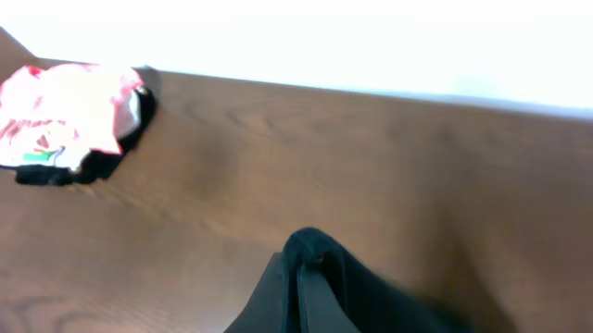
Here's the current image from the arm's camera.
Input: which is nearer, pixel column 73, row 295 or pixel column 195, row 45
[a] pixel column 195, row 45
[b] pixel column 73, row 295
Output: [b] pixel column 73, row 295
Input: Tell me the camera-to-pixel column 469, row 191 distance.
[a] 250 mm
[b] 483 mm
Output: [b] 483 mm
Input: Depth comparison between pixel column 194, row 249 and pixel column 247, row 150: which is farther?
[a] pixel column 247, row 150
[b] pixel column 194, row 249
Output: [a] pixel column 247, row 150
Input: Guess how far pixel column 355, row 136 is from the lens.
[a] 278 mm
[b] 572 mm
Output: [b] 572 mm
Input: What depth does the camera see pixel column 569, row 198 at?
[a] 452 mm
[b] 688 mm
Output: [a] 452 mm
